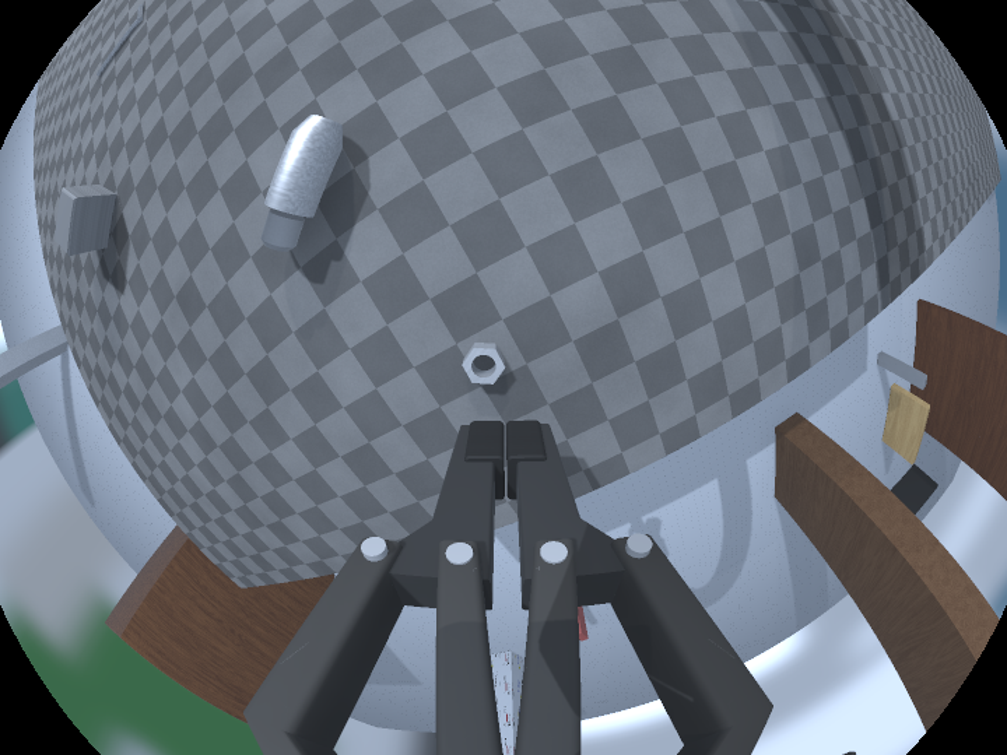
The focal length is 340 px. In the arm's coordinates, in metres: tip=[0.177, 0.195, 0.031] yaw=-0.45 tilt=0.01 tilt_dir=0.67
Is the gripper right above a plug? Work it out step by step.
Plug: at (301, 179)
Going straight down, the gripper lands at: (504, 393)
Gap right in the image ≈ -0.062 m
Gap up in the image ≈ 0.080 m
Image right, in the arm's axes = (cos(yaw), sin(yaw)) = (cos(-0.45), sin(-0.45)) = (0.900, -0.435)
Image up, in the arm's axes = (-sin(yaw), cos(yaw)) = (0.435, 0.900)
Move = gap right × image right + gap up × image up = -0.062 × (0.900, -0.435) + 0.080 × (0.435, 0.900) = (-0.021, 0.099) m
Target = tip + move = (0.177, 0.195) + (-0.021, 0.099) = (0.156, 0.294) m
Distance to move = √((-0.021)² + 0.099²) = 0.101 m
Lined up (within 0.02 m)? 0.101 ≥ 0.02, so no
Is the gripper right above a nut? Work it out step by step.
Nut: at (484, 374)
Going straight down, the gripper lands at: (504, 393)
Gap right in the image ≈ -0.007 m
Gap up in the image ≈ 0.009 m
Image right, in the arm's axes = (cos(yaw), sin(yaw)) = (cos(-0.45), sin(-0.45)) = (0.900, -0.435)
Image up, in the arm's axes = (-sin(yaw), cos(yaw)) = (0.435, 0.900)
Move = gap right × image right + gap up × image up = -0.007 × (0.900, -0.435) + 0.009 × (0.435, 0.900) = (-0.002, 0.011) m
Target = tip + move = (0.177, 0.195) + (-0.002, 0.011) = (0.175, 0.206) m
Distance to move = √((-0.002)² + 0.011²) = 0.011 m
Lined up (within 0.02 m)? 0.011 < 0.02, so yes
